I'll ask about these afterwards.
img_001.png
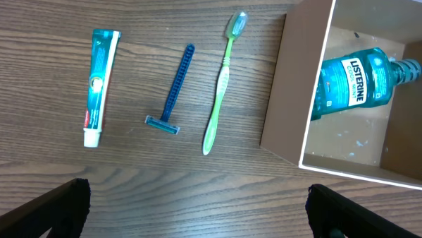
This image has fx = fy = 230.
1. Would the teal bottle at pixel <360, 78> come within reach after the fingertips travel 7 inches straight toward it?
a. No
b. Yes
a. No
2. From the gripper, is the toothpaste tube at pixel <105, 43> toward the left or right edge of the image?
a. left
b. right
a. left
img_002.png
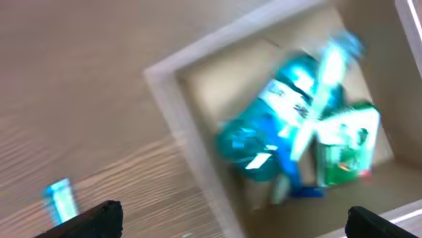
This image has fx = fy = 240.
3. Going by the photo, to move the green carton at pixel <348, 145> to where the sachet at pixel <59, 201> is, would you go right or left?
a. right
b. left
b. left
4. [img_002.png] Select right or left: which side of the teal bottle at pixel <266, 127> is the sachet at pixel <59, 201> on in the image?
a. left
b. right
a. left
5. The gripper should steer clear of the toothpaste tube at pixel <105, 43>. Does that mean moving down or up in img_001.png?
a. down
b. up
a. down
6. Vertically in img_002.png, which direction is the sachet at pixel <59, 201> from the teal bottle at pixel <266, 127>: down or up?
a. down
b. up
a. down
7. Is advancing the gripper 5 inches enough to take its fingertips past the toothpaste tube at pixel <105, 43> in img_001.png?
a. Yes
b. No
b. No
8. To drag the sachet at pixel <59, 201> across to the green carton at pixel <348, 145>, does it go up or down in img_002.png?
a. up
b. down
a. up
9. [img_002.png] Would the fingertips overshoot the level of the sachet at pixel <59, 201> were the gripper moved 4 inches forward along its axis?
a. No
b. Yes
a. No
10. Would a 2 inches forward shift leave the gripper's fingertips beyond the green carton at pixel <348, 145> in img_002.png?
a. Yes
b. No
b. No
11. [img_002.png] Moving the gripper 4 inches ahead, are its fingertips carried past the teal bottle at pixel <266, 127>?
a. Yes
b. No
b. No
